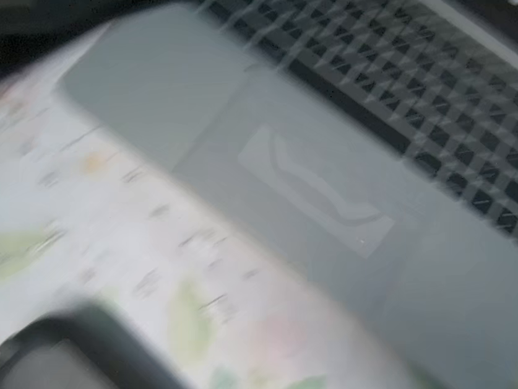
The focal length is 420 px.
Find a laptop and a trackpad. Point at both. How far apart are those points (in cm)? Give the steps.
Laptop: pixel (387, 119), depth: about 27.1 cm
Trackpad: pixel (284, 163), depth: about 25.9 cm
Gap across the image: about 7.2 cm
Depth gap = 27.1 - 25.9 = 1.2 cm
Straight-line distance = sqrt(gap across the image^2 + depth gap^2) = sqrt(7.2^2 + 1.2^2) = 7.3 cm
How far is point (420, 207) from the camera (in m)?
0.26
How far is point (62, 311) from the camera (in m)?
0.23
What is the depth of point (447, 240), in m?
0.26
